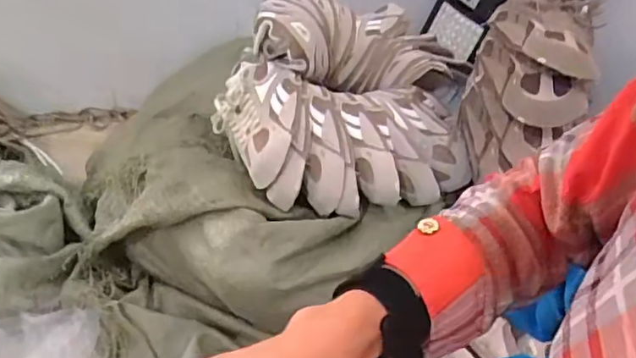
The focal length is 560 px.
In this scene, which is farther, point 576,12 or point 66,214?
point 66,214

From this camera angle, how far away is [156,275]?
0.912 m

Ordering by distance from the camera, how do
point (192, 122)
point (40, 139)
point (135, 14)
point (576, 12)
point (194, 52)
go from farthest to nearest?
point (194, 52)
point (135, 14)
point (40, 139)
point (192, 122)
point (576, 12)

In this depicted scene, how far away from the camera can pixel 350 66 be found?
3.246 ft

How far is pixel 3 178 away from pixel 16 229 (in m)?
0.130

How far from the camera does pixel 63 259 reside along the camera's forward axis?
0.865 meters

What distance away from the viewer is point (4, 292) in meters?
0.825

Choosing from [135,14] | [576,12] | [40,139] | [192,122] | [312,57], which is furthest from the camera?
[135,14]

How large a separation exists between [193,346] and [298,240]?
0.225 metres

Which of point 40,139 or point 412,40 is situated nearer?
point 412,40

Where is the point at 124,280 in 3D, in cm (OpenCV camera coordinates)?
(-30.7, 16.1, 90.3)

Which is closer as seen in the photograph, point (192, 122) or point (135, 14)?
point (192, 122)

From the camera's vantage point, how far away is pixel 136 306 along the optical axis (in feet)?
2.789

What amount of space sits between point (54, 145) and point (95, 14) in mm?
389

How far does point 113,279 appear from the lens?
88.3 centimetres

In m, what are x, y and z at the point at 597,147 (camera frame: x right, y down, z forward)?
(0.149, -0.017, 0.294)

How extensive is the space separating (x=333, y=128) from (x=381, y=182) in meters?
0.115

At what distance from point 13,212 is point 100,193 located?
0.584 feet

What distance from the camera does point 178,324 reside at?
0.844 meters

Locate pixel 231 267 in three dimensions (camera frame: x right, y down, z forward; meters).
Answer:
(-0.113, 0.115, 0.733)

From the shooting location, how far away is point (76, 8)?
1.396 metres

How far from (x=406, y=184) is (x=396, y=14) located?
393 mm

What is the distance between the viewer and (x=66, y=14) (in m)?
1.406
